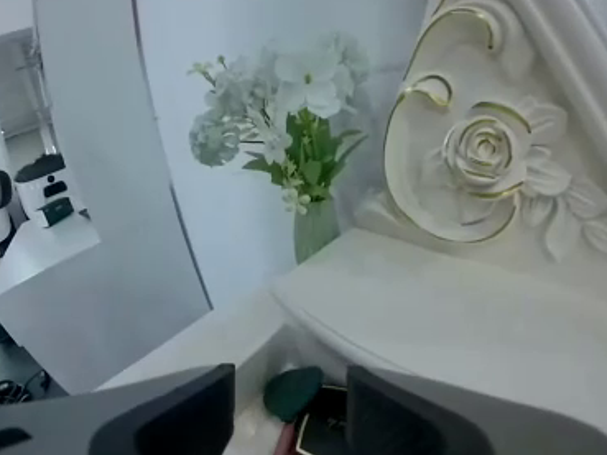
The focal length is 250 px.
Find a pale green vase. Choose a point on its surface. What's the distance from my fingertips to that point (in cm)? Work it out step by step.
Where the fingertips would meet: pixel (267, 360), depth ~ 10.7 cm
Pale green vase: pixel (316, 227), depth ~ 26.3 cm
Forward = object depth - fingertip depth = 26.3 - 10.7 = 15.6 cm
Right of the fingertips ~ 4.3 cm
Down from the fingertips ~ -7.0 cm
Straight-line distance = sqrt(forward**2 + right**2 + down**2) = sqrt(15.6**2 + 4.3**2 + (-7.0)**2) = 17.6 cm
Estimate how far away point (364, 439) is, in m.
0.09
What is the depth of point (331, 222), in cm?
26.2
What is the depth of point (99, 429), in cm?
4.2
